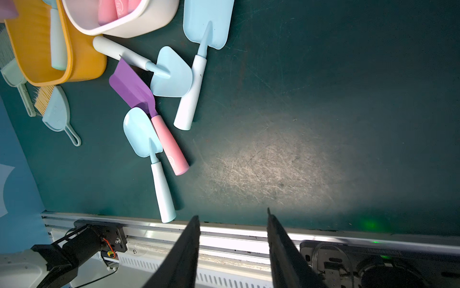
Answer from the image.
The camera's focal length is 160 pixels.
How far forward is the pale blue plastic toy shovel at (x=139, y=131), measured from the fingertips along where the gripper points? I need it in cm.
20.9

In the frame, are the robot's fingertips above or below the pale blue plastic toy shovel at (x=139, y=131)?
below

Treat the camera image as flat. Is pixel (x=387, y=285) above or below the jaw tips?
below

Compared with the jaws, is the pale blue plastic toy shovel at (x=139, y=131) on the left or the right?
left

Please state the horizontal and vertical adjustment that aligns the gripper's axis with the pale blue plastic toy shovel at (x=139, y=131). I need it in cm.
16.9 to the left, 3.7 down

